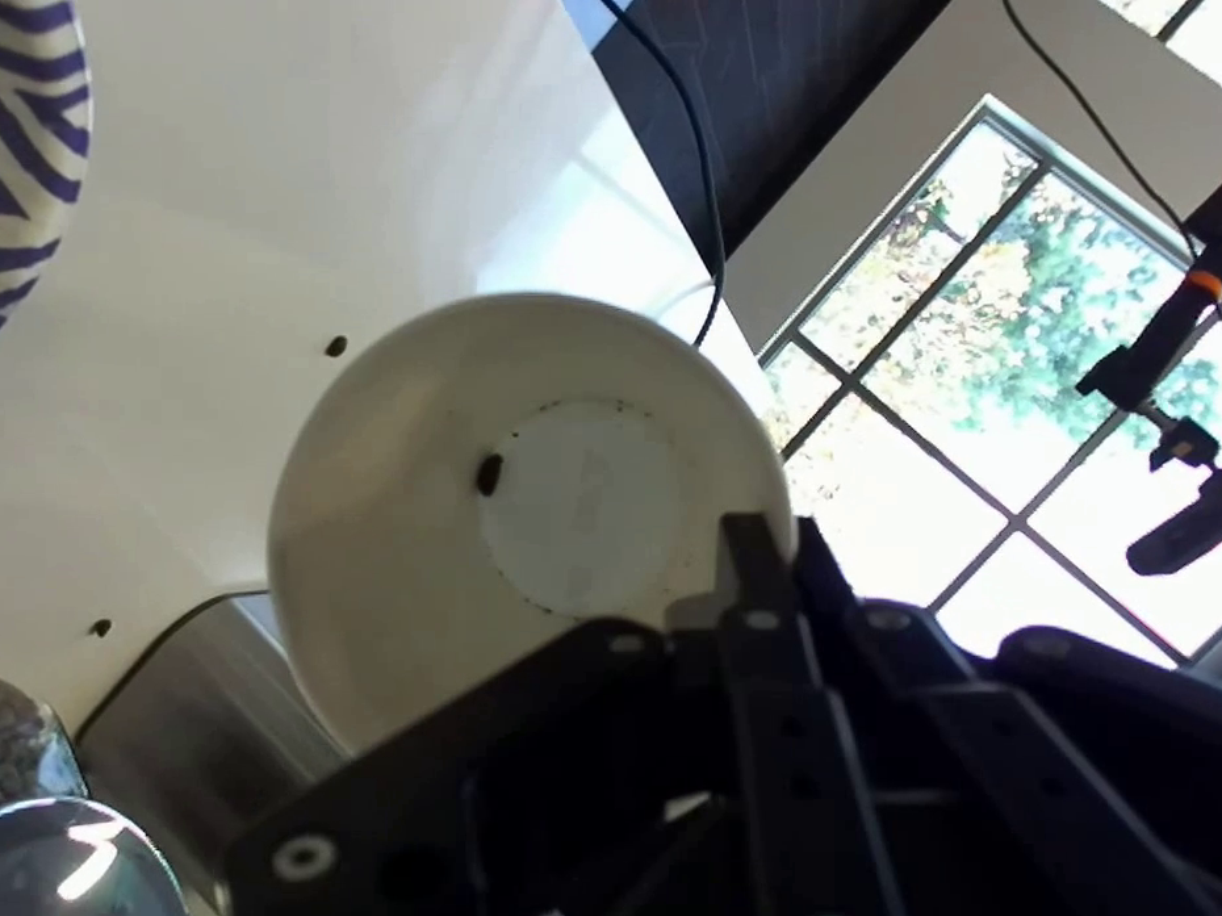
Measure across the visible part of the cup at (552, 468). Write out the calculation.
Physical span ≈ 9.3 cm
Edge pixels: (269, 582), (738, 394)
Span in pixels = √((738 − 269)² + (582 − 394)²) = 505 px
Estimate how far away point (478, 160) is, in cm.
40.9
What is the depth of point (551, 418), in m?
0.203
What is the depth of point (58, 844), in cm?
24.5
